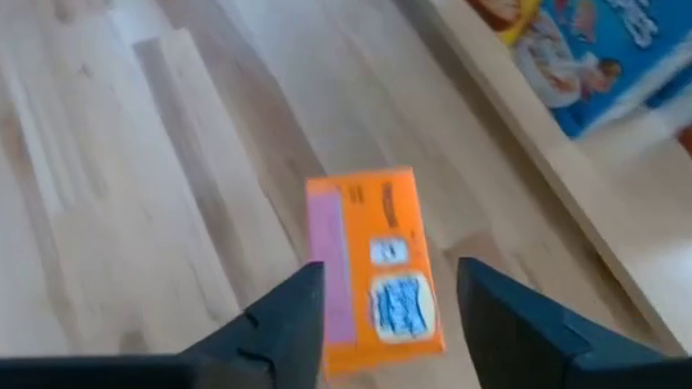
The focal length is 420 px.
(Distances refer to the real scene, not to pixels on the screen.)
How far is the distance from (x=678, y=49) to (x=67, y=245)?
1.152 ft

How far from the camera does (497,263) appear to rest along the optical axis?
27.7 cm

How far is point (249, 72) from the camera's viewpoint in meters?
0.322

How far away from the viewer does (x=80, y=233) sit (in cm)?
26.7

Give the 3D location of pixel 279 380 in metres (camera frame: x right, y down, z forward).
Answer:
(-0.010, 0.028, 0.062)

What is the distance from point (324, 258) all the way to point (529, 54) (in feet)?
0.685

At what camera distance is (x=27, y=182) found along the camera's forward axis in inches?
10.93

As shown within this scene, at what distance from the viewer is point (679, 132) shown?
26.7cm

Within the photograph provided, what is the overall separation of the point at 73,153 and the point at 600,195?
1.136 ft

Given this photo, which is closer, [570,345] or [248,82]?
[570,345]

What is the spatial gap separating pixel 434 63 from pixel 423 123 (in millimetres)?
59

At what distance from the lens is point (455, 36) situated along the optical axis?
11.53 inches

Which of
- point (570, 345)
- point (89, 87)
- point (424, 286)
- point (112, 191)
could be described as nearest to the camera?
point (570, 345)

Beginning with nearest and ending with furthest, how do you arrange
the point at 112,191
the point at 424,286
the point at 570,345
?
1. the point at 570,345
2. the point at 424,286
3. the point at 112,191

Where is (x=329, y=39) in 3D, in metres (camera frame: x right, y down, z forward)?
(-0.013, -0.126, 0.339)

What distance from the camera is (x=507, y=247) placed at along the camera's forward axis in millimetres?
281

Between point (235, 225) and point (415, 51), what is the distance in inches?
7.83

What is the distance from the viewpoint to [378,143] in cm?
30.6

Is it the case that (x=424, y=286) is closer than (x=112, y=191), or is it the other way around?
(x=424, y=286)

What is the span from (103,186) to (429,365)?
242mm

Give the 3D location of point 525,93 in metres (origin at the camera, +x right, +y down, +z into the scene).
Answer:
(0.120, -0.068, 0.275)

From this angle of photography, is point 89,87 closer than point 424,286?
No

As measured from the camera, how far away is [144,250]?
265 mm
